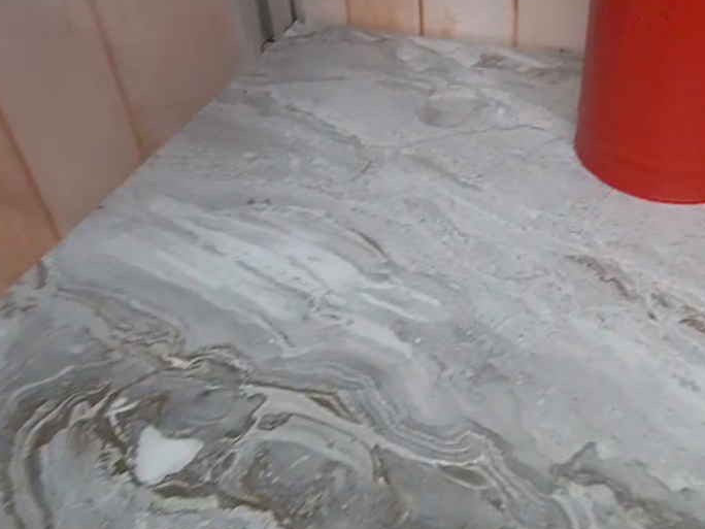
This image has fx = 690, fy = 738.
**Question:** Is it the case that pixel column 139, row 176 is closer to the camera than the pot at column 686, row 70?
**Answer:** no

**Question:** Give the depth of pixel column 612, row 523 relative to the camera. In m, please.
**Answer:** roughly 0.189 m

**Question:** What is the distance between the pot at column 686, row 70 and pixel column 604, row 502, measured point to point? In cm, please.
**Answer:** roughly 15.7 cm

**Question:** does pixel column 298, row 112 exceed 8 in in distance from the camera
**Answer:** yes

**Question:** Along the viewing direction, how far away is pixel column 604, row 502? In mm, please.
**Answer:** roughly 195 mm

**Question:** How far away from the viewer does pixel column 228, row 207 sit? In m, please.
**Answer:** roughly 0.328 m

